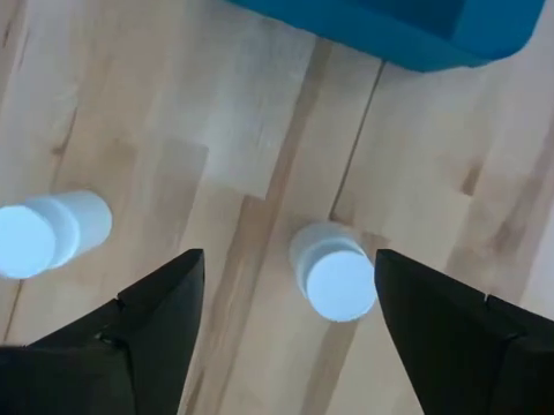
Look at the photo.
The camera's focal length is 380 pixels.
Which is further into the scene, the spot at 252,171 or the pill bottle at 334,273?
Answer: The spot at 252,171.
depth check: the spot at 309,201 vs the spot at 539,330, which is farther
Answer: The spot at 309,201.
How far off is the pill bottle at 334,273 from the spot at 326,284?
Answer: 0.6 centimetres.
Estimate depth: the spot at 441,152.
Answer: 25.1 centimetres.
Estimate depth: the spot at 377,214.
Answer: 25.3 centimetres.
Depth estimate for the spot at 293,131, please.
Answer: 24.3 centimetres.
